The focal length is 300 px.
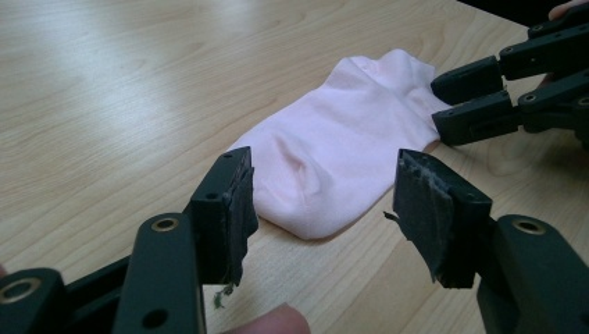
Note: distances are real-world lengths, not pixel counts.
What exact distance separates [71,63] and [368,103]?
20.8 centimetres

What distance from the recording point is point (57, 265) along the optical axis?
117mm

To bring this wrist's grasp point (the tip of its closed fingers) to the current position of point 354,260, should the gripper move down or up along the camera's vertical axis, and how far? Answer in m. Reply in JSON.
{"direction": "down", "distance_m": 0.035}

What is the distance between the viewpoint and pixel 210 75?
21.8 centimetres

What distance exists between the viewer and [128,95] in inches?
7.58

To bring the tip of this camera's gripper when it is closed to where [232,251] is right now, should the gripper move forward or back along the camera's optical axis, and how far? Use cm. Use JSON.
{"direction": "back", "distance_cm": 3.5}

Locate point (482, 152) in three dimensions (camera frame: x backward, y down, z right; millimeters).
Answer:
(-192, -9, 122)

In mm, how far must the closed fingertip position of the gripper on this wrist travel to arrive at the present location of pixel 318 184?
32

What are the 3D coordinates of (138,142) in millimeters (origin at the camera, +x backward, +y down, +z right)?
(-165, -13, -86)

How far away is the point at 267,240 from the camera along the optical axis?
13.4 centimetres

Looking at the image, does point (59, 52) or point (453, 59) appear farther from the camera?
point (453, 59)

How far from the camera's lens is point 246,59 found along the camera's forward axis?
240mm

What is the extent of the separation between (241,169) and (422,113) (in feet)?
0.520

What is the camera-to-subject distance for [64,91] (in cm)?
18.9

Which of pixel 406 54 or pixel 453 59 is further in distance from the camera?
pixel 453 59

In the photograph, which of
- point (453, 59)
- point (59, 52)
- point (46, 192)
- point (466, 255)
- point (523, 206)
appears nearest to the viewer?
point (466, 255)

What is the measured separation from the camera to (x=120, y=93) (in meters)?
0.192

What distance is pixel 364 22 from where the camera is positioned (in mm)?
315

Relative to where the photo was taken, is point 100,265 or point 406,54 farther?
point 406,54

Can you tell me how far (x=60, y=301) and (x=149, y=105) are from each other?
0.155 meters

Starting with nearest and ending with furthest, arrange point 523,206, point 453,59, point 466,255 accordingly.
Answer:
point 466,255 → point 523,206 → point 453,59

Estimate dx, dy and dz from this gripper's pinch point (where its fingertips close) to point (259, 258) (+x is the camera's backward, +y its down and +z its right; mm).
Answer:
(-15, 32, -25)

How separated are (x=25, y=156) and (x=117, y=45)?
0.398 ft

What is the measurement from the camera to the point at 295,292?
11.9 cm

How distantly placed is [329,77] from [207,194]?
0.541 ft

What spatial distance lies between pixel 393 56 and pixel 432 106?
5.1cm

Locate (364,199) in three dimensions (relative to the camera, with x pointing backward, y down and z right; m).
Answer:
(-0.153, 0.017, 0.036)
